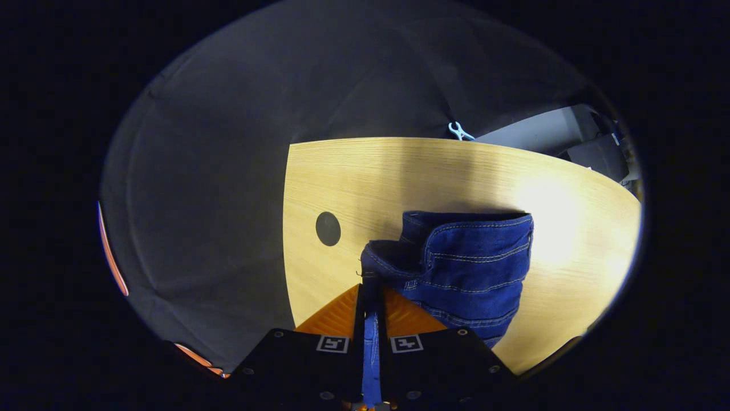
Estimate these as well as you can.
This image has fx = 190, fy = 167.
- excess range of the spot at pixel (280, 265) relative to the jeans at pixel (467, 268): 21 cm.
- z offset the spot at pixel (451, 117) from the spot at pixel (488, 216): 40 cm.
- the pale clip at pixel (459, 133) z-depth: 62 cm.
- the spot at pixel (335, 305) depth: 11 cm.
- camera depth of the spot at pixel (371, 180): 23 cm.
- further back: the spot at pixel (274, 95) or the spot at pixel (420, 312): The spot at pixel (274, 95).
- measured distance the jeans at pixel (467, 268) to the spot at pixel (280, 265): 37 cm.
